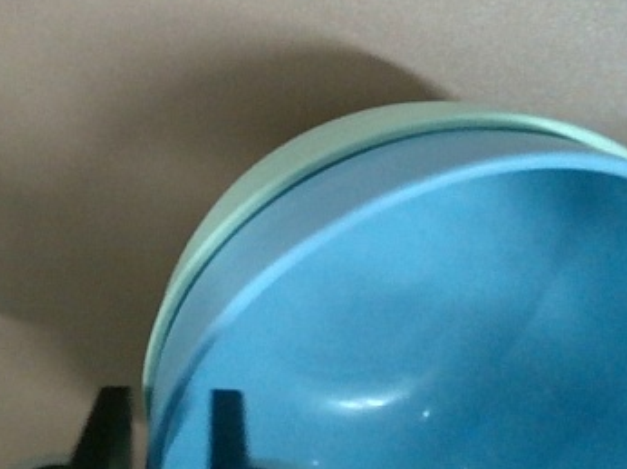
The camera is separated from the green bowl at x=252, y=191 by 13.6 centimeters.
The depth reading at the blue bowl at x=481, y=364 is 20.9 centimeters.
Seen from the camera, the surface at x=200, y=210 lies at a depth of 19.5 centimeters.
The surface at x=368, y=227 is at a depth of 19.0 centimeters.
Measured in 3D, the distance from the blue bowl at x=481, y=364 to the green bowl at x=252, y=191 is 10.4 centimeters.
